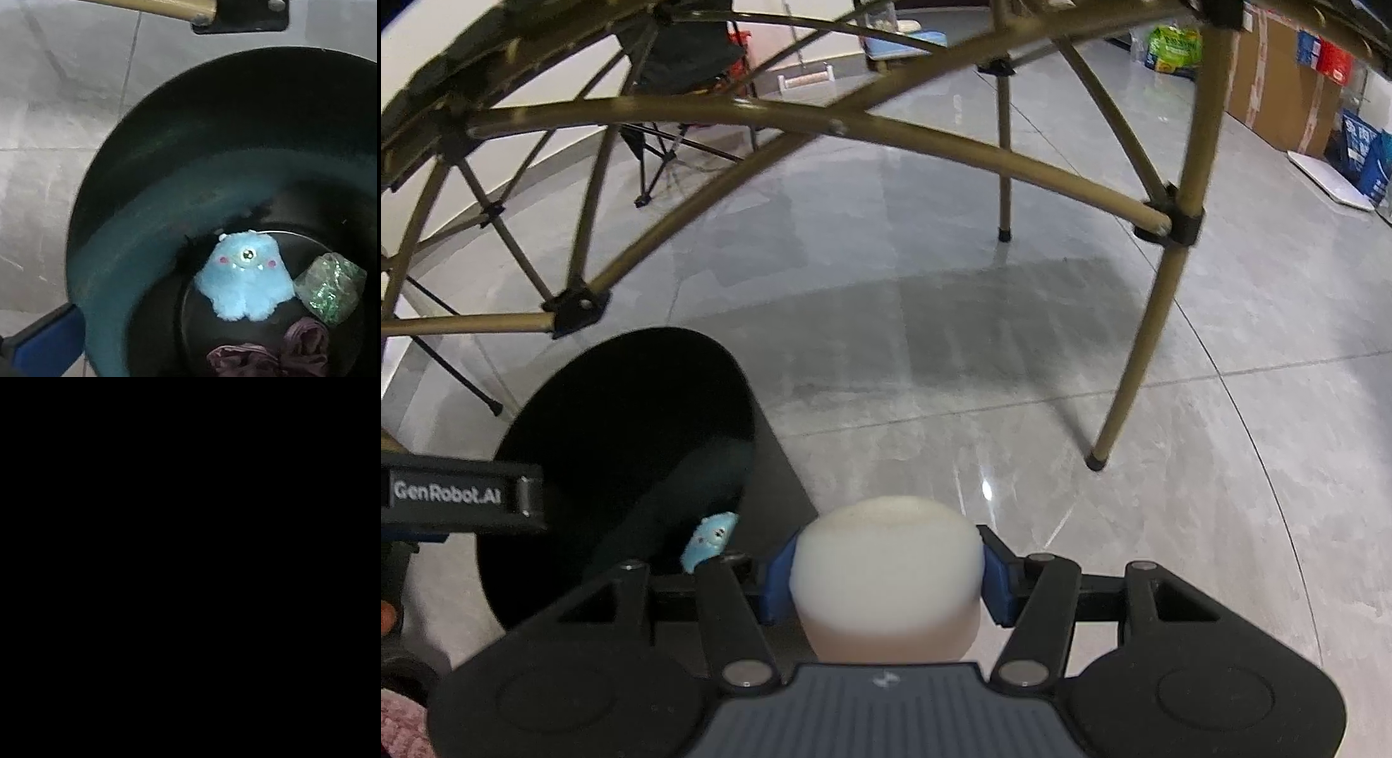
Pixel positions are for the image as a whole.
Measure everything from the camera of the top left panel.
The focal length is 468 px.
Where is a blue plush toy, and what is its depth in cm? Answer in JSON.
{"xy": [245, 276], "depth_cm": 43.5}
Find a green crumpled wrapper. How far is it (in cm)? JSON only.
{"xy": [329, 284], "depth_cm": 41.7}
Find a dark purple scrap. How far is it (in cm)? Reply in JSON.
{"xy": [269, 364], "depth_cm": 41.0}
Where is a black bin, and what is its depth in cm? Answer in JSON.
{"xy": [293, 127], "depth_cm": 30.6}
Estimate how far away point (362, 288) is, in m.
0.42
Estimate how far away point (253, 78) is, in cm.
26.2
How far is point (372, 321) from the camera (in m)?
0.42
